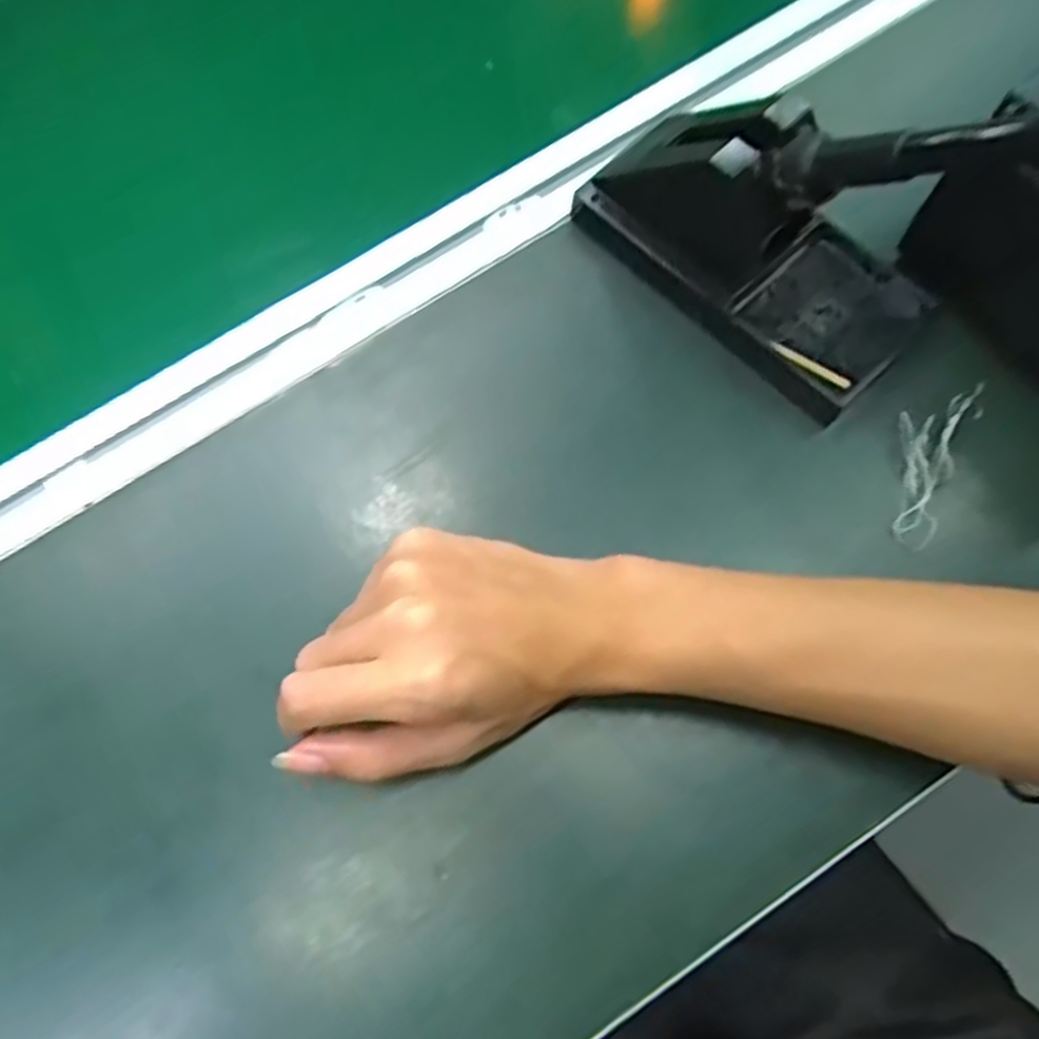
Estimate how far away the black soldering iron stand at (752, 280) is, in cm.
37.0
